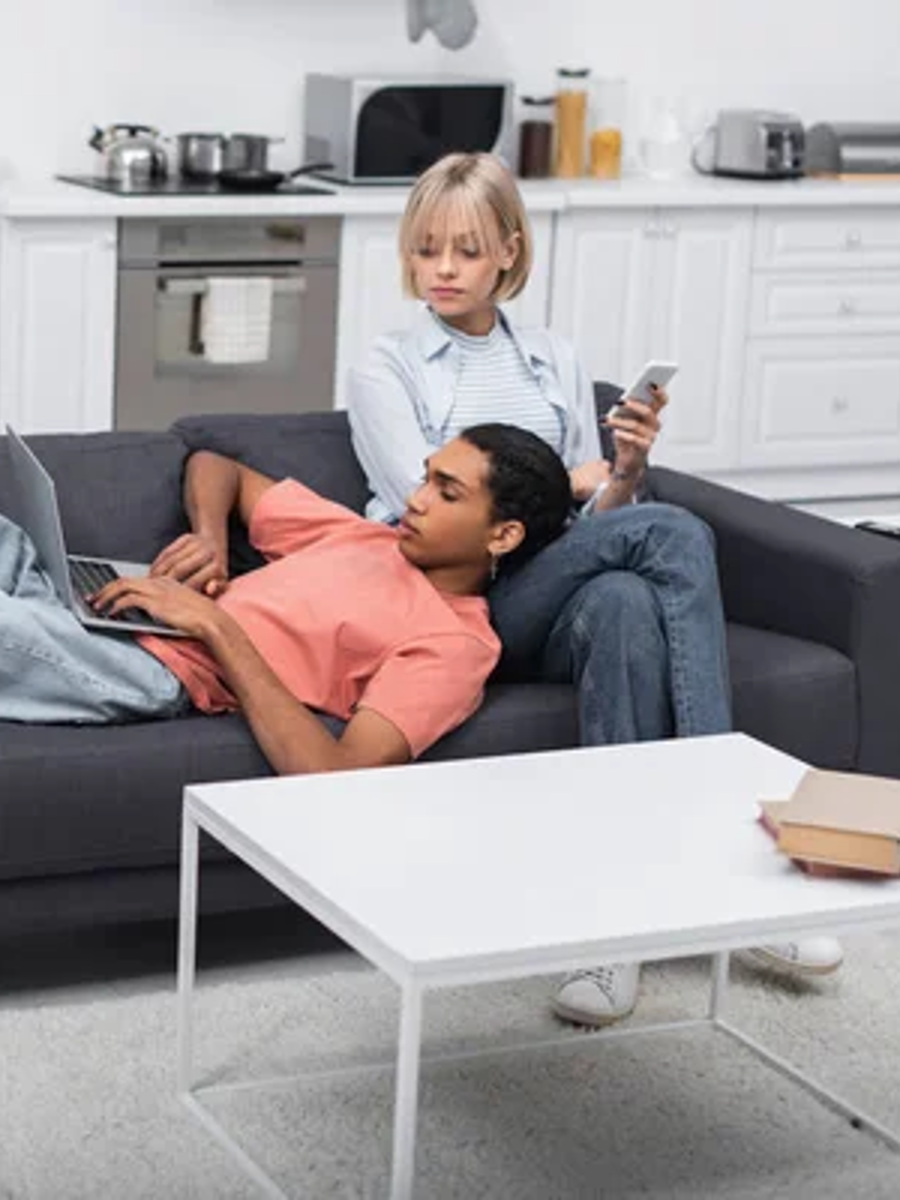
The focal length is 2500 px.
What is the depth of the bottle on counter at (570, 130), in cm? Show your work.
Opposite edges: (572, 68), (567, 180)
True size ≈ 28.5 cm
Apparent size = sqrt((572 - 567)^2 + (180 - 68)^2) = 112 px
Distance from the camera = focal length * true size / apparent size = 2500 * 28.5 / 112 = 636.2 cm
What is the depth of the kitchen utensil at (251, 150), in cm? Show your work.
Opposite edges: (224, 142), (275, 142)
True size ≈ 12.0 cm
Apparent size = 275 - 224 = 51 px
Distance from the camera = focal length * true size / apparent size = 2500 * 12.0 / 51 = 588.2 cm
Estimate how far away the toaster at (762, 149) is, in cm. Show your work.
Opposite edges: (708, 143), (806, 143)
True size ≈ 24.6 cm
Apparent size = 806 - 708 = 98 px
Distance from the camera = focal length * true size / apparent size = 2500 * 24.6 / 98 = 627.6 cm
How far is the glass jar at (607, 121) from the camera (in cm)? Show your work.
Opposite edges: (607, 77), (607, 179)
True size ≈ 26.4 cm
Apparent size = 179 - 77 = 102 px
Distance from the camera = focal length * true size / apparent size = 2500 * 26.4 / 102 = 647.1 cm
